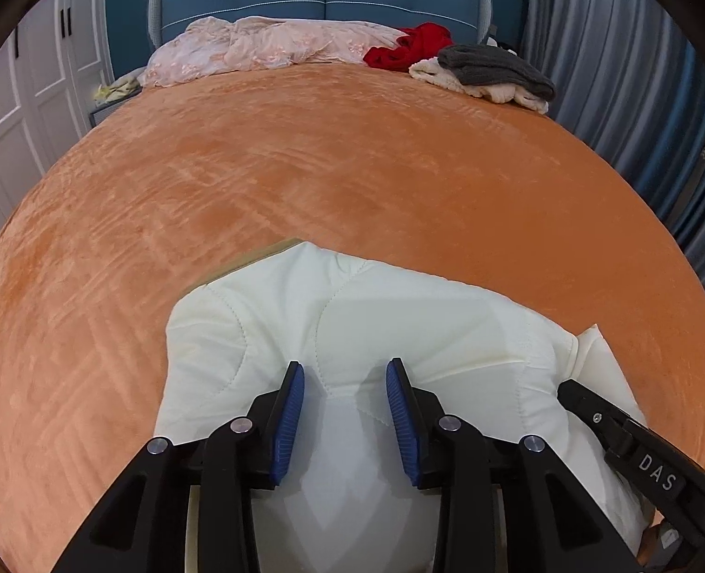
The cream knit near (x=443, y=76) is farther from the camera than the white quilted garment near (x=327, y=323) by 59 cm.
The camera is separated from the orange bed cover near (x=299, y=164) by 31 cm.
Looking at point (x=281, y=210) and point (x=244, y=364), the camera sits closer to point (x=244, y=364).
